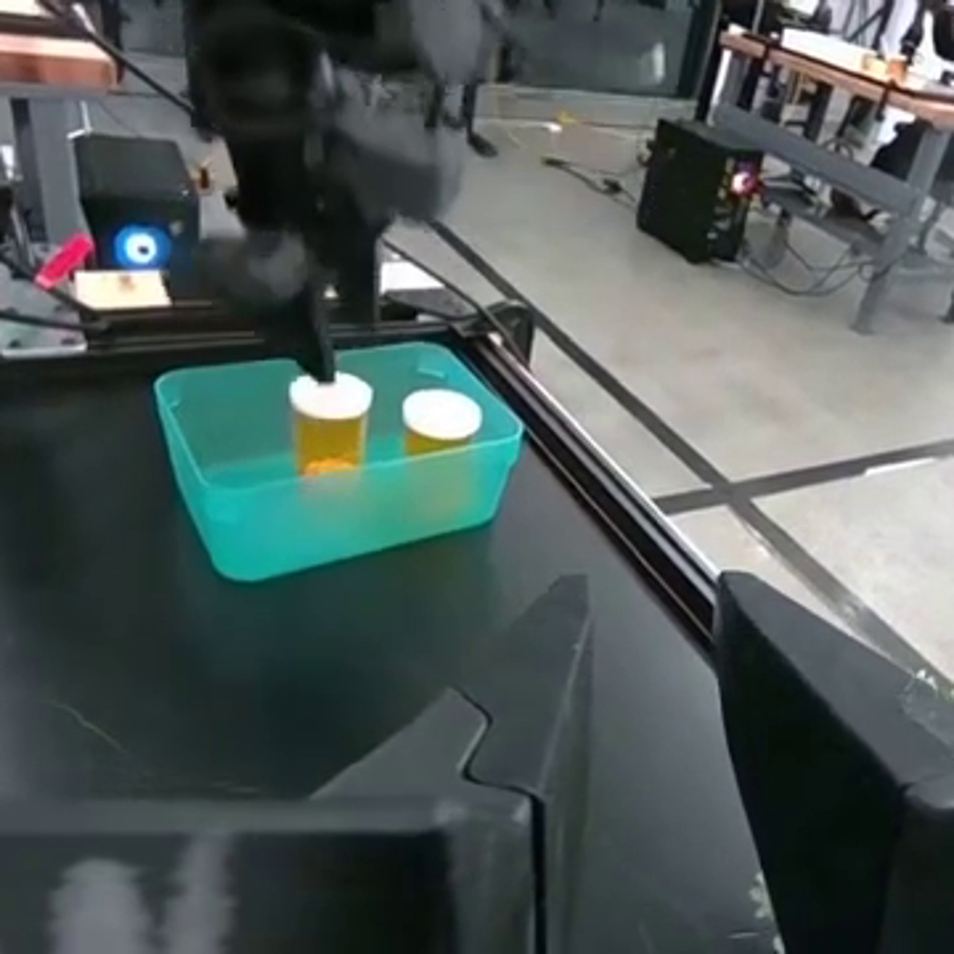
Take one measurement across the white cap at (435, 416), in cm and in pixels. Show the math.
True size ≈ 4.4 cm
Edges: (404, 416), (480, 416)
Size in pixels = 480 − 404 = 76 px
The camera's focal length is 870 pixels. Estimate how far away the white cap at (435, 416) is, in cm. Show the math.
Depth = focal length × true size ÷ size in pixels = 870 × 4.4 ÷ 76 = 50.4 cm
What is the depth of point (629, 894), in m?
0.349
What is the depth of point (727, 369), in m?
2.730
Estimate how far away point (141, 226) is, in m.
1.825
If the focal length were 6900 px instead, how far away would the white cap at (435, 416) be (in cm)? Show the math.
Depth = focal length × true size ÷ size in pixels = 6900 × 4.4 ÷ 76 = 399.5 cm
